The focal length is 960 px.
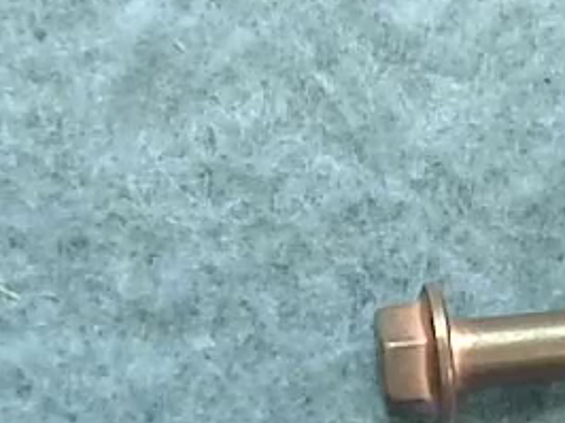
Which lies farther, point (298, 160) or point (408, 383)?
point (298, 160)

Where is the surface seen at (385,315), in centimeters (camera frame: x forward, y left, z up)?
(13.0, -1.4, -1.4)

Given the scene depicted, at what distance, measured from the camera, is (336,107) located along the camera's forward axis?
14.9 cm

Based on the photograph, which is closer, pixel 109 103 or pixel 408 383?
pixel 408 383

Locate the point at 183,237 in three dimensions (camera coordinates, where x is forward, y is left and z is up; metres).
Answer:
(0.148, 0.015, -0.004)

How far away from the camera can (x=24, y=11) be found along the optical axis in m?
0.160

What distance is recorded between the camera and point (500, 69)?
0.480 ft

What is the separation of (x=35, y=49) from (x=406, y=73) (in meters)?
0.057

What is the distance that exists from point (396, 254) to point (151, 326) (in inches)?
1.49

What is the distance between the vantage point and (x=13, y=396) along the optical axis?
0.480 feet

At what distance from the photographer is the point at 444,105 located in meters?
0.146

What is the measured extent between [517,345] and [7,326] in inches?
2.97

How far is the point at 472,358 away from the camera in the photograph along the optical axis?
0.413 ft

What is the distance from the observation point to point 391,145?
14.6 centimetres

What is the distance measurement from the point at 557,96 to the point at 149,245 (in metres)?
0.066

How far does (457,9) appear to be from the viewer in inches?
5.89

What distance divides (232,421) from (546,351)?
0.155ft

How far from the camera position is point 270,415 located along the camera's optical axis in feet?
0.459

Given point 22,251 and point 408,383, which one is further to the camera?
point 22,251

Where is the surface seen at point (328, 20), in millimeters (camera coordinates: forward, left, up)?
(152, -7, 29)
